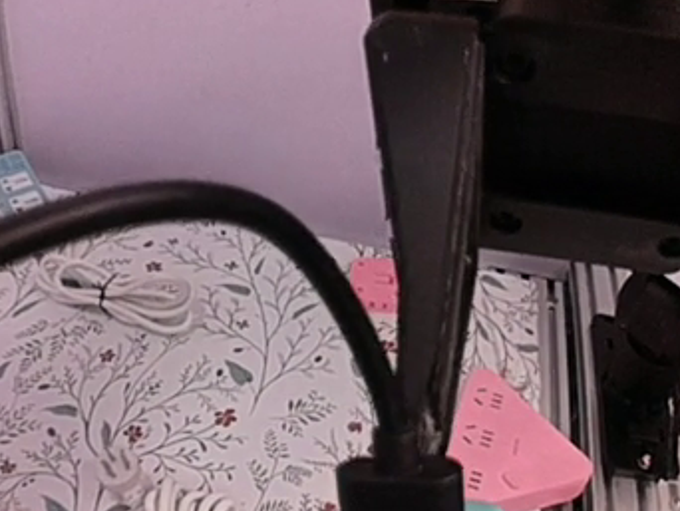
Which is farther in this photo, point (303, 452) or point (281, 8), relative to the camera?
point (281, 8)

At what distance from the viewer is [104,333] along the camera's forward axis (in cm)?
59.4

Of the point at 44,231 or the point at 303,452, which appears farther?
the point at 303,452

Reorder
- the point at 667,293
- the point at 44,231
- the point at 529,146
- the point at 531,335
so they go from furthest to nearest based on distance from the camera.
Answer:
the point at 531,335, the point at 667,293, the point at 529,146, the point at 44,231

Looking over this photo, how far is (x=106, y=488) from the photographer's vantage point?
466mm

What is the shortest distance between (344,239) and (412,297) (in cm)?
71.1

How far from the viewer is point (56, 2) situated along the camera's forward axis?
0.71 m

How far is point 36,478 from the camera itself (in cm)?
46.4

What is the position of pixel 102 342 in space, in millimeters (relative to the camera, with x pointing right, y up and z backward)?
(-214, -77, -583)

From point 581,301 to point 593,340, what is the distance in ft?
0.23

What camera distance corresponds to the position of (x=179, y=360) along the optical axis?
57.7 centimetres

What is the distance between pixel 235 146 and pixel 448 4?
664mm

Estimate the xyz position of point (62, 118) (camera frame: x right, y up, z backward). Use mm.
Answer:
(-353, 174, -803)

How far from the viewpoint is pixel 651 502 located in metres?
0.48

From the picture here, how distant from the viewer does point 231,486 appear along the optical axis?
0.48 meters

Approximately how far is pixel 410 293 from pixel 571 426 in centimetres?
51.1

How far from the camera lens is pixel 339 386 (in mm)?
567

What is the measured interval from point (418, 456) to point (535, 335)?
0.59 meters

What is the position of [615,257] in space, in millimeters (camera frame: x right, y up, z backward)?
(64, 0, -148)

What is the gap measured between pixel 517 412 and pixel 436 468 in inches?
18.60

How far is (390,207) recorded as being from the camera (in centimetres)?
10.6

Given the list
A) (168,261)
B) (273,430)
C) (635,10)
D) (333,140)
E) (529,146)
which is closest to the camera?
(635,10)

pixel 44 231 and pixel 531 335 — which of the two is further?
pixel 531 335
